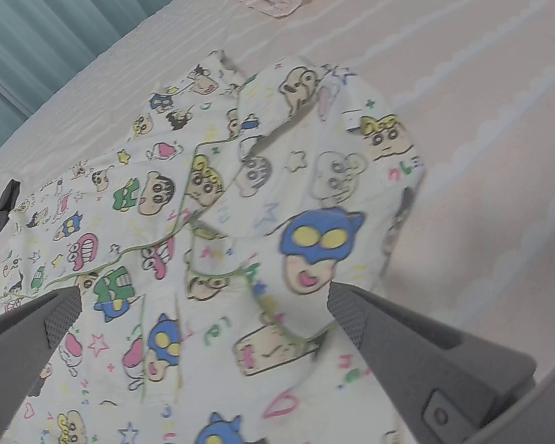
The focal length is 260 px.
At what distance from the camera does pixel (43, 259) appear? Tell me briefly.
The depth of pixel (43, 259) is 28.9 centimeters.
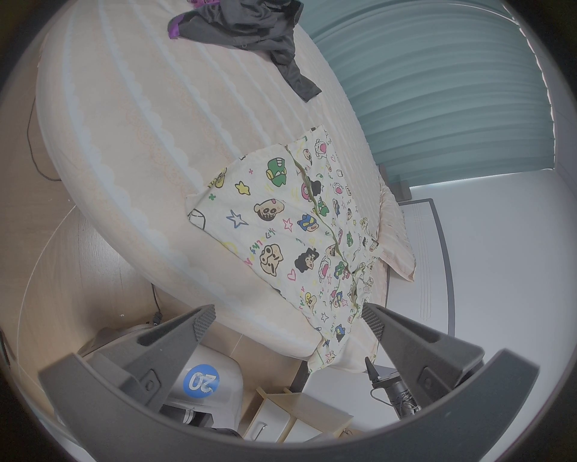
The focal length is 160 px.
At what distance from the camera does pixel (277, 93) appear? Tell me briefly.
The depth of pixel (277, 93) is 28.8 centimeters.
